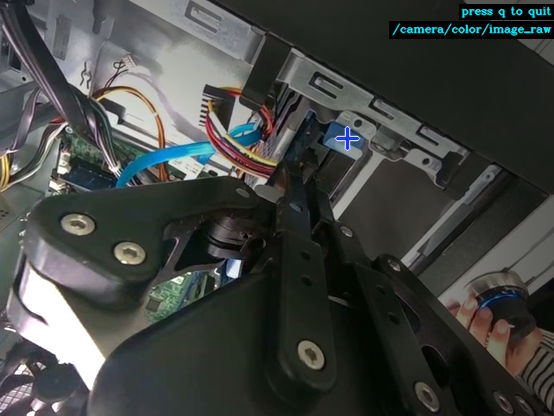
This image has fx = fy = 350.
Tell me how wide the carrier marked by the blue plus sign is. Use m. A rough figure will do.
0.01 meters
